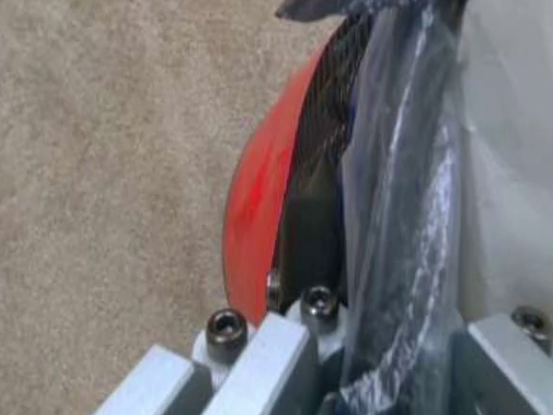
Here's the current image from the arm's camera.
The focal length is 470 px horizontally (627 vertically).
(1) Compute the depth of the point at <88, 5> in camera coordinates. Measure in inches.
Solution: 17.9 in.
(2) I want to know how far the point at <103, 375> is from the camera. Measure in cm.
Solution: 37.7 cm.
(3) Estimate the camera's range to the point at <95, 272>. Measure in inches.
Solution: 15.5 in.
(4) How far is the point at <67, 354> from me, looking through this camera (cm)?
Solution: 37.4 cm.
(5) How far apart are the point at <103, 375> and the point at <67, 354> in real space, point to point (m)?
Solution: 0.030 m.
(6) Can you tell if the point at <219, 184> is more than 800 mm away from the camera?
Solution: No.
